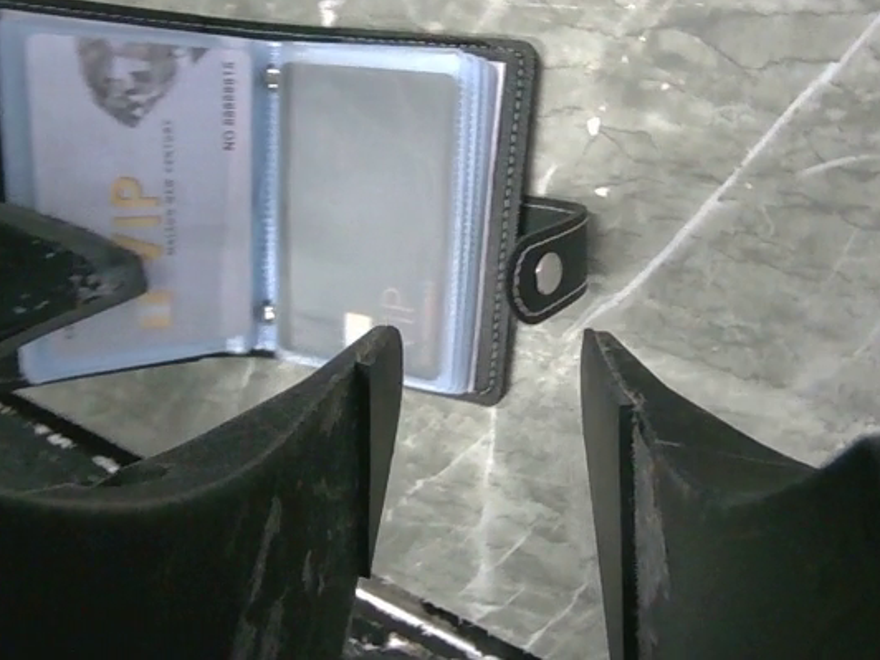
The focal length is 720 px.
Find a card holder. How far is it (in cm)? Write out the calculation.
Position in the image: (286, 156)
Edge pixels: (258, 353), (269, 26)
Size in the image = √((269 − 258)² + (353 − 26)²) = 327 px
Physical size ≈ 10.0 cm
Distance = focal length × physical size ÷ size in the image = 720 × 10.0 ÷ 327 = 22.0 cm
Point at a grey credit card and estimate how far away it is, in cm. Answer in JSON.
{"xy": [371, 121], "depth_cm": 19.7}
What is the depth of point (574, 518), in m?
0.217
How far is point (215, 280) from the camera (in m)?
0.214
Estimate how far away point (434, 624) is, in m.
0.237
